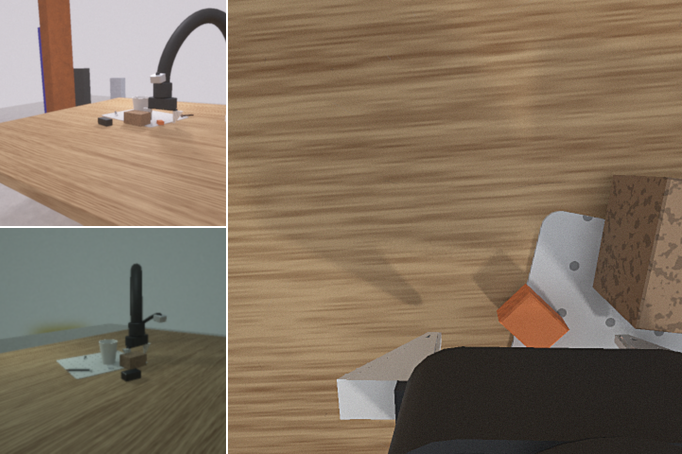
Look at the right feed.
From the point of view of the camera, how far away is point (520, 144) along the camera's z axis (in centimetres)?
15.1

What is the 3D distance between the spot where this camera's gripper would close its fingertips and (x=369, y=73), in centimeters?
14.8

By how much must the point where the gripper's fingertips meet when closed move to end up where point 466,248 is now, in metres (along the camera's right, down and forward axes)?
(-0.030, -0.044, 0.005)

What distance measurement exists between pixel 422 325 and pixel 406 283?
25mm

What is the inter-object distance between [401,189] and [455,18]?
8.2 cm

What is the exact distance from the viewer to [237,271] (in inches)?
6.72

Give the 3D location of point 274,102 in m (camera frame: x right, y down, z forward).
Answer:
(-0.087, -0.060, 0.154)

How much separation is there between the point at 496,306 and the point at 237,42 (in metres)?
0.179

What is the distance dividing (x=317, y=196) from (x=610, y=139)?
146 millimetres

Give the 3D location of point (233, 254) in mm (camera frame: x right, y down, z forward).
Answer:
(-116, 15, 169)

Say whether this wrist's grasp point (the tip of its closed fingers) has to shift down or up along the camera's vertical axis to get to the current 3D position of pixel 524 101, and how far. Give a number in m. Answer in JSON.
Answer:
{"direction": "up", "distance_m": 0.114}

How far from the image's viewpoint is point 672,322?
11.6 cm

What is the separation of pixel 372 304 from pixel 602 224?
0.125 meters

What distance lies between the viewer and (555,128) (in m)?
0.149

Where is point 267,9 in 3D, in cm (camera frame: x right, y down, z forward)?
(-8.5, -9.9, 14.6)

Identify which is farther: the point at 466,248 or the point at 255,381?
the point at 255,381

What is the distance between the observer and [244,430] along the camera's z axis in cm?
18.9

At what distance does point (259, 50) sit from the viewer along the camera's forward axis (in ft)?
0.491

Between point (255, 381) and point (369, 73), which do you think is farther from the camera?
point (255, 381)

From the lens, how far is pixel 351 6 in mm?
144

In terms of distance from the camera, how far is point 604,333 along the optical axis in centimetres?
16.4

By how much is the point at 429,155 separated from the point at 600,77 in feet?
0.287

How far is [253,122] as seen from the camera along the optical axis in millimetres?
156
